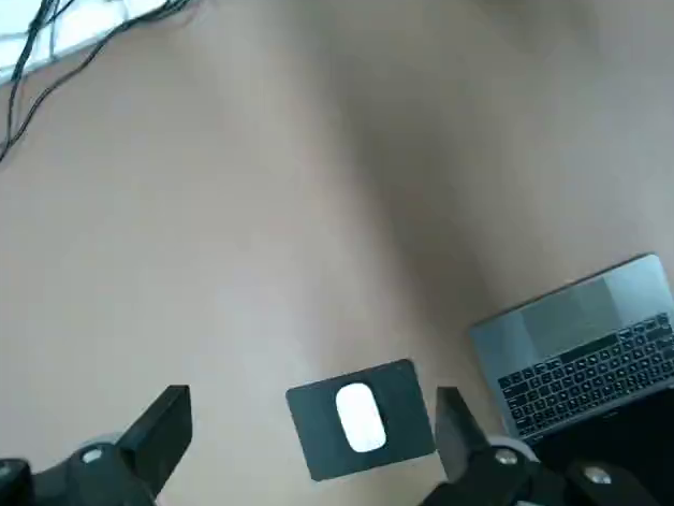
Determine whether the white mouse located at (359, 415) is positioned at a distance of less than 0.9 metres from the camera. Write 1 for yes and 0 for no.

1

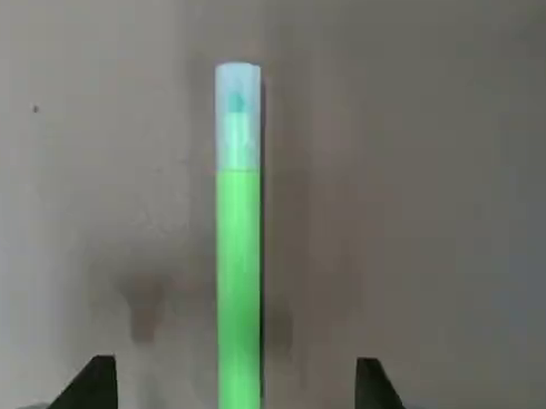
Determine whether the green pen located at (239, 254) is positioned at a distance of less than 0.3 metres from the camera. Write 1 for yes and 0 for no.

1

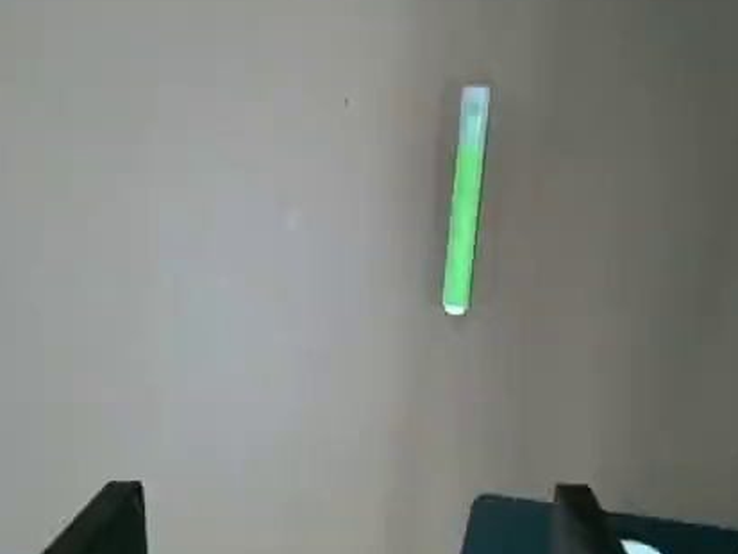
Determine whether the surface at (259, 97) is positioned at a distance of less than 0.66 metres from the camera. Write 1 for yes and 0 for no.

1

